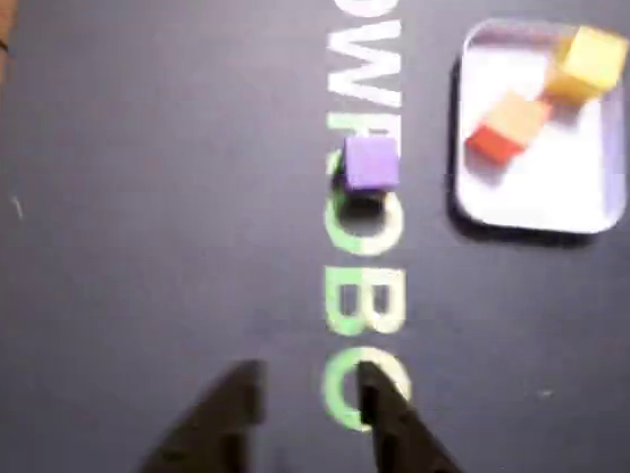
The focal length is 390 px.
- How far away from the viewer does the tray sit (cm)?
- Around 23.7 centimetres
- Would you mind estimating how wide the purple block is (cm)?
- Around 3.0 centimetres
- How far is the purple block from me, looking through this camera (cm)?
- Around 21.5 centimetres
